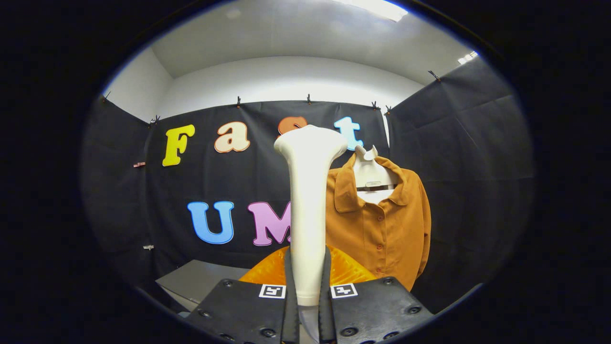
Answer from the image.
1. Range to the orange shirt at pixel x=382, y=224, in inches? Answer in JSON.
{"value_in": 14.2}
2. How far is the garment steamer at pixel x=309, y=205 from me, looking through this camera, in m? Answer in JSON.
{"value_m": 0.126}
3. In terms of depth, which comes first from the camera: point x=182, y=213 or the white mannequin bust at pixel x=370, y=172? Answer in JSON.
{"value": "white mannequin bust at pixel x=370, y=172"}
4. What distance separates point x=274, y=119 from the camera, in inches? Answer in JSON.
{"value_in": 37.4}
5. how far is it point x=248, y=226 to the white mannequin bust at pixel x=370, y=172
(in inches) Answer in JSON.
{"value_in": 29.0}
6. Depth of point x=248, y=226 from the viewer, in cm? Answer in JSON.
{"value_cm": 81.5}
